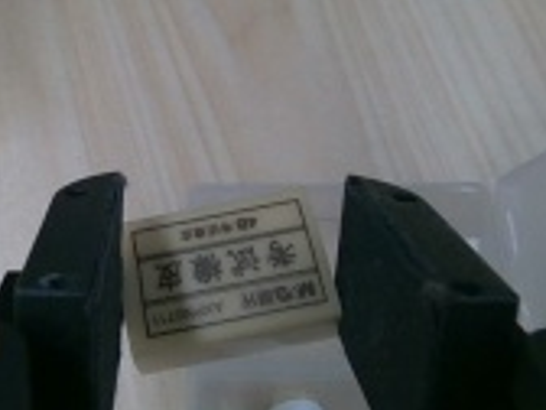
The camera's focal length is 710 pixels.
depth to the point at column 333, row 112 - 8.0 inches
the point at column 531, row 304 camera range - 6.7 inches
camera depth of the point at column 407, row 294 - 3.2 inches
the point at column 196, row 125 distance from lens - 7.7 inches
